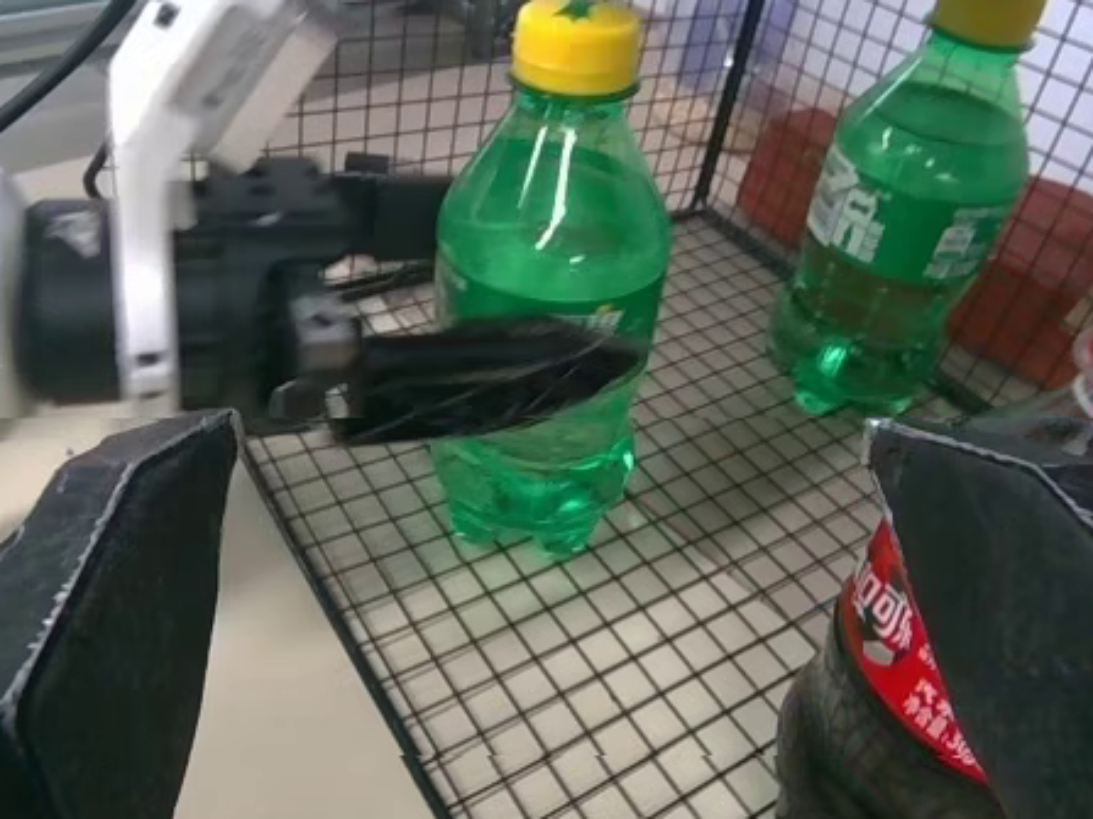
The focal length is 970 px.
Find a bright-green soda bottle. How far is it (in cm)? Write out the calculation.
Location: (923, 177)
Opposite edges: (830, 151), (997, 233)
Size in the image = sqrt((997 - 830)^2 + (233 - 151)^2) = 186 px
Physical size ≈ 5.9 cm
Distance from the camera = focal length * physical size / size in the image = 970 * 5.9 / 186 = 30.8 cm
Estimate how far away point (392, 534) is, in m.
0.300
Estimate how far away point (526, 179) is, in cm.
23.9
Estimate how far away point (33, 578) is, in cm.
6.5
